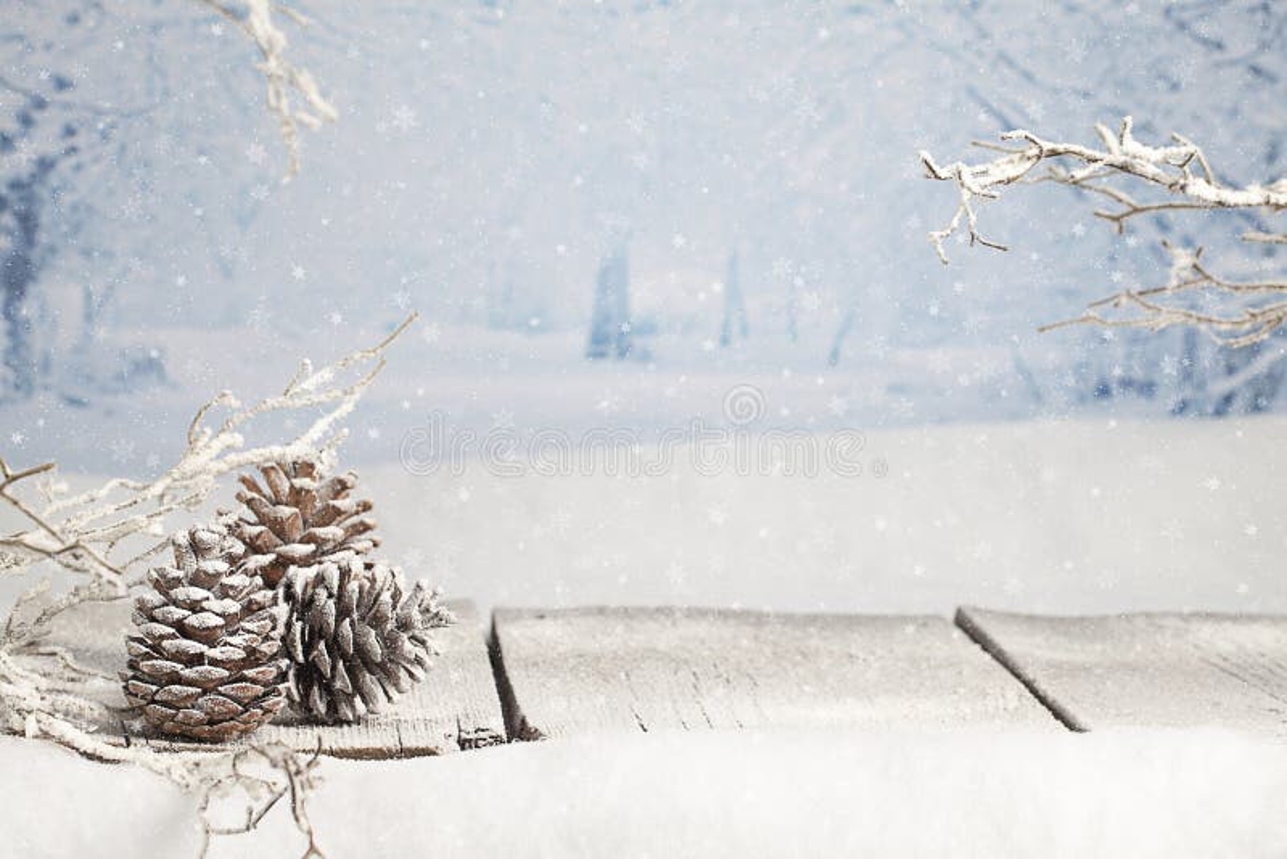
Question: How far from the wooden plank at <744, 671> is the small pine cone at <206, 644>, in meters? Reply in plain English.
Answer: I get 0.203m.

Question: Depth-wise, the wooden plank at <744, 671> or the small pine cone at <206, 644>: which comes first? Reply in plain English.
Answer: The small pine cone is closest.

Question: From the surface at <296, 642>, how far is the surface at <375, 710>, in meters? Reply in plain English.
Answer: They're about 0.035m apart.

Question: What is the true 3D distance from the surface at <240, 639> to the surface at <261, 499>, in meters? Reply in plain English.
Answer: About 0.072m apart.

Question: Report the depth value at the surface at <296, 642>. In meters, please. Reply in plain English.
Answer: That's 0.629m.

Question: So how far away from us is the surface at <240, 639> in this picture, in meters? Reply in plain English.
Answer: That's 0.600m.

